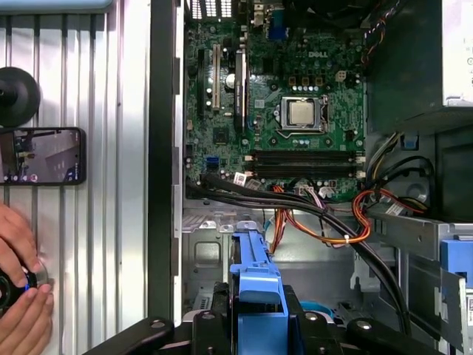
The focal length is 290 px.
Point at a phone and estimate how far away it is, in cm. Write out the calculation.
Pixel: (38, 157)
Edges: (43, 128), (43, 185)
Apparent size = 185 − 128 = 57 px
Actual size ≈ 7.8 cm
Depth = focal length × actual size ÷ apparent size = 290 × 7.8 ÷ 57 = 39.7 cm
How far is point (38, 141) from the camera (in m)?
0.398
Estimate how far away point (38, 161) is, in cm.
39.7
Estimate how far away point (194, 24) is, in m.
0.397
